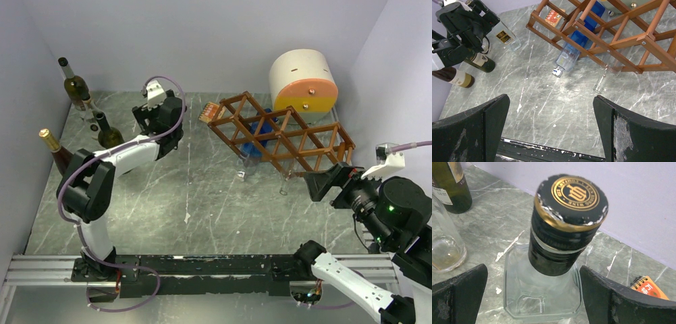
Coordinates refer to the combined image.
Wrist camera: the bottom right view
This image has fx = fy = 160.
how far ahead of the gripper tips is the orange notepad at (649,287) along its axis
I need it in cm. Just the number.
6.9
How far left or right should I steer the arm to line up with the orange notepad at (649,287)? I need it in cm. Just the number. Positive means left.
-24.2
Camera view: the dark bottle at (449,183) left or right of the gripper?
left
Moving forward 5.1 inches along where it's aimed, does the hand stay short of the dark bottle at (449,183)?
yep
